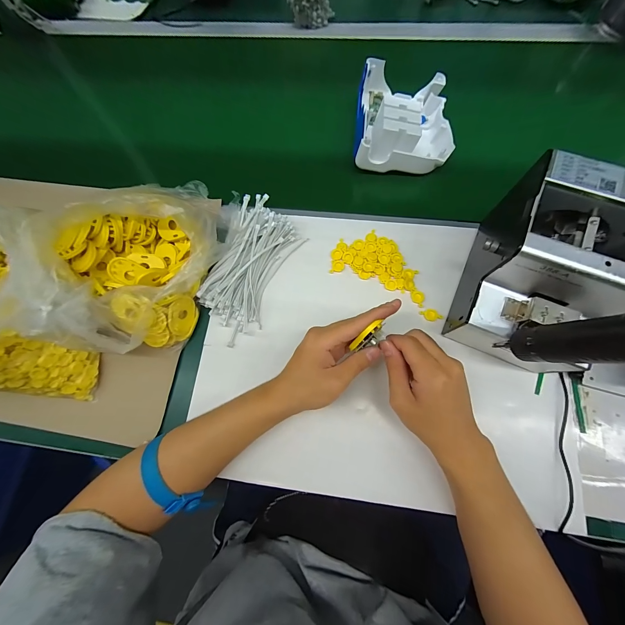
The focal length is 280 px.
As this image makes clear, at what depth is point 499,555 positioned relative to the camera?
0.268 meters

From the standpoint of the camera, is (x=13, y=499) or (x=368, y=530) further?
(x=13, y=499)

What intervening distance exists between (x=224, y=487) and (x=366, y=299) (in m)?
0.450

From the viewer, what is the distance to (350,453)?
0.373 m

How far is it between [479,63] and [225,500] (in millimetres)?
1139

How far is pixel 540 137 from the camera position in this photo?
0.680 meters

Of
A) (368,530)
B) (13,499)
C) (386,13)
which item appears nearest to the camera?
(368,530)

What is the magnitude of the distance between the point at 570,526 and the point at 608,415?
13.9 cm

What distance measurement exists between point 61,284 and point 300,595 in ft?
1.458

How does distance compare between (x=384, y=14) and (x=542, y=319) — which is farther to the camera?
(x=384, y=14)

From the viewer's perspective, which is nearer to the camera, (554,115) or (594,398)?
(594,398)

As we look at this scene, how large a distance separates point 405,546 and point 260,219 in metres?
0.527

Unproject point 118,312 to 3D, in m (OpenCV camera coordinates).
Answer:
(-0.235, 0.000, 0.338)

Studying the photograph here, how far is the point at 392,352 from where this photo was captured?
0.983 feet

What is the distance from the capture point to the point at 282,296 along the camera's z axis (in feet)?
1.335

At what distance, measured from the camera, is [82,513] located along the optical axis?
0.880ft

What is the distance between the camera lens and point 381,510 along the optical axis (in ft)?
1.364

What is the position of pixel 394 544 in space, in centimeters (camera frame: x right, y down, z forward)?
(12.2, 34.4, 41.2)

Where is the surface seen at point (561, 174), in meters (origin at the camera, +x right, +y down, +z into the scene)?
(0.239, -0.132, 0.267)

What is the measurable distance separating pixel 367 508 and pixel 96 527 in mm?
332

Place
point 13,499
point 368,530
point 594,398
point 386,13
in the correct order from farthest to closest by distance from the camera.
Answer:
point 13,499, point 386,13, point 368,530, point 594,398

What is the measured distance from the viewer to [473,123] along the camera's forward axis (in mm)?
768

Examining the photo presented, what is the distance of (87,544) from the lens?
25.2 centimetres
